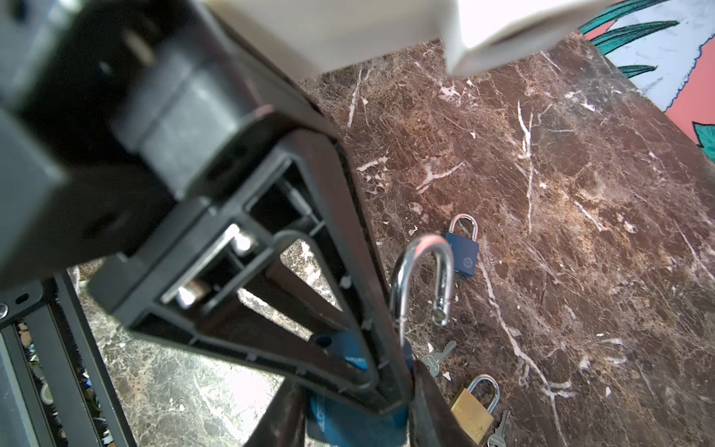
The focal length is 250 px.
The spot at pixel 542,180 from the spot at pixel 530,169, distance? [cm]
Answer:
1.9 cm
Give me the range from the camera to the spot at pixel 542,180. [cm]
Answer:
30.7 cm
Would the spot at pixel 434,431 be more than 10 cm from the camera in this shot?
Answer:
nope
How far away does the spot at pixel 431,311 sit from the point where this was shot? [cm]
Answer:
25.9 cm
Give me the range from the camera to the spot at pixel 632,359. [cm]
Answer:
26.1 cm
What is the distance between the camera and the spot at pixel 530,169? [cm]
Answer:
31.0 cm
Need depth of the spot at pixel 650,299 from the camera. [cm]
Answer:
27.9 cm
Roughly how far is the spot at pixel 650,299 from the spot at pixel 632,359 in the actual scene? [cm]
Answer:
6.9 cm
